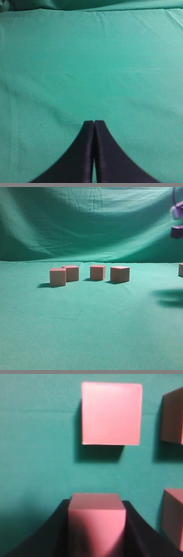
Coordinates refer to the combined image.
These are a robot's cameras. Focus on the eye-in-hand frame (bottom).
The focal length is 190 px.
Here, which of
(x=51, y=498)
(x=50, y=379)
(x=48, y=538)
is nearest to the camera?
(x=48, y=538)

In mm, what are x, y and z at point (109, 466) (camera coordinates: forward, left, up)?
(137, -13, 0)

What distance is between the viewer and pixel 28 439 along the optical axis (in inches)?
5.15

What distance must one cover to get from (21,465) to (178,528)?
0.12 meters

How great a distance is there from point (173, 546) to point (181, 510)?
53 millimetres

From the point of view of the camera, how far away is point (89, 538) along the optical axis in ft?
0.32

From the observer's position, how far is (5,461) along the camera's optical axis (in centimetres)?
13.4

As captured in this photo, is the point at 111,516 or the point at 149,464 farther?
the point at 149,464

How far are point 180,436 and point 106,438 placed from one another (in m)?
0.04

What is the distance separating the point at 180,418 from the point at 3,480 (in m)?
0.12

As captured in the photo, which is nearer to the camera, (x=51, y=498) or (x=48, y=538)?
(x=48, y=538)

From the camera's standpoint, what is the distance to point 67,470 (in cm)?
13.7

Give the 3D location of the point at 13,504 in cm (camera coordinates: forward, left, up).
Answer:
(14.2, 5.8, -2.8)

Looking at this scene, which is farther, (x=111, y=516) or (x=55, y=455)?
(x=55, y=455)

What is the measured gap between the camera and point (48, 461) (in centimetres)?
13.5

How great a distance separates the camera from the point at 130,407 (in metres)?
0.10

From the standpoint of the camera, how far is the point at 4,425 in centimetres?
12.8

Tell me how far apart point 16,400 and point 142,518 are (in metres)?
0.11

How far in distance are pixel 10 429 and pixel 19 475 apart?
1.32 inches

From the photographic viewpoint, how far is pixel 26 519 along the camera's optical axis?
145 millimetres

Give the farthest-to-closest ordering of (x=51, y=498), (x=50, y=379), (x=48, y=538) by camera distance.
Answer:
(x=51, y=498), (x=50, y=379), (x=48, y=538)

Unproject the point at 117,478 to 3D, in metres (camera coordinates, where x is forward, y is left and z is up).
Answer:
(0.140, -0.020, -0.010)

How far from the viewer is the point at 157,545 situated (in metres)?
0.07
